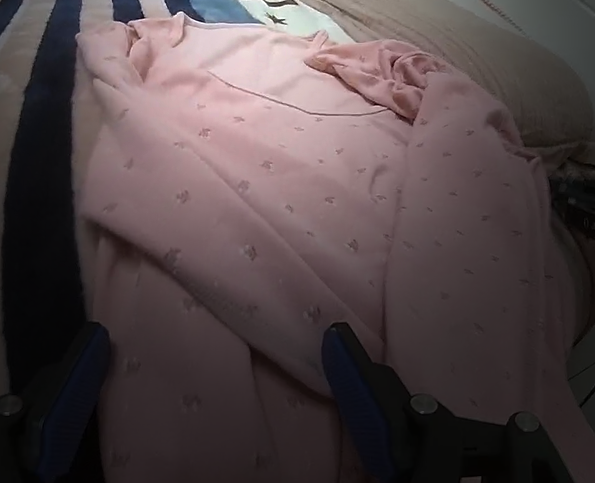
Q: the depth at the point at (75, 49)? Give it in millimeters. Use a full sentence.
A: The z-distance from the camera to the point at (75, 49) is 227 millimeters.
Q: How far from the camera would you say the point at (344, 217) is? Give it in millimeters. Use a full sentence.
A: The point at (344, 217) is at a depth of 173 millimeters.
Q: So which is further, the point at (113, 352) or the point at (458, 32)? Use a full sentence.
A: As for the point at (113, 352) and the point at (458, 32), the farther away is the point at (458, 32).
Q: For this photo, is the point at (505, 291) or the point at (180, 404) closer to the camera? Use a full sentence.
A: Of the point at (180, 404) and the point at (505, 291), the one nearer the lens is the point at (180, 404).
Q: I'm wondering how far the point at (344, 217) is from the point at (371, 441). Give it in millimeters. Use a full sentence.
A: The straight-line distance between the point at (371, 441) and the point at (344, 217) is 109 millimeters.
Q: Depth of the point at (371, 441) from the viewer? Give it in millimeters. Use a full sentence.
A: The image puts the point at (371, 441) at a depth of 80 millimeters.
